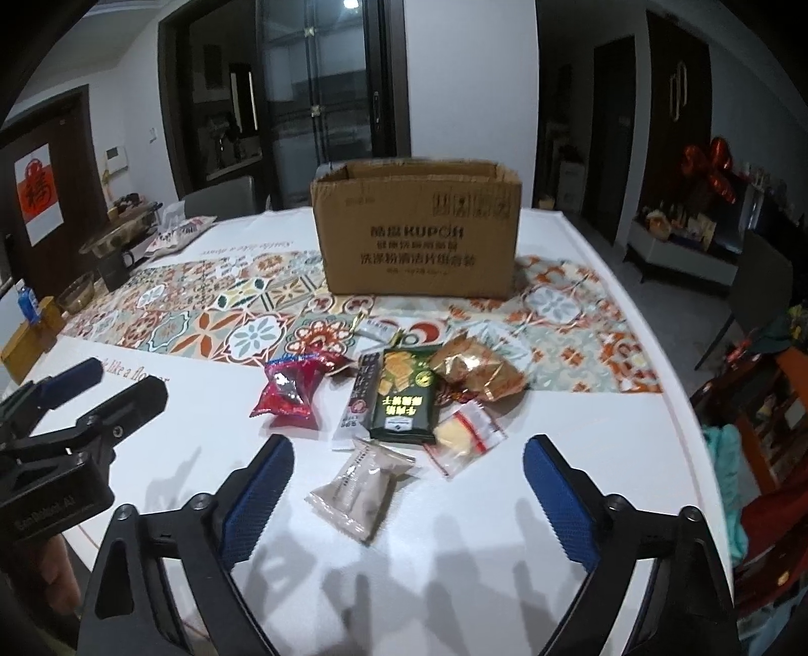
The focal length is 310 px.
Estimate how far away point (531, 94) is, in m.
0.974
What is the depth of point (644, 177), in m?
1.607
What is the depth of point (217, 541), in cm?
5.5
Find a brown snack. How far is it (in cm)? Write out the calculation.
Position in the image: (464, 361)
Edge pixels: (442, 346), (512, 394)
Apparent span = sqrt((512 - 442)^2 + (394 - 346)^2) = 85 px
Actual span ≈ 7.1 cm
Distance = focal length * actual span / apparent span = 310 * 7.1 / 85 = 25.9 cm
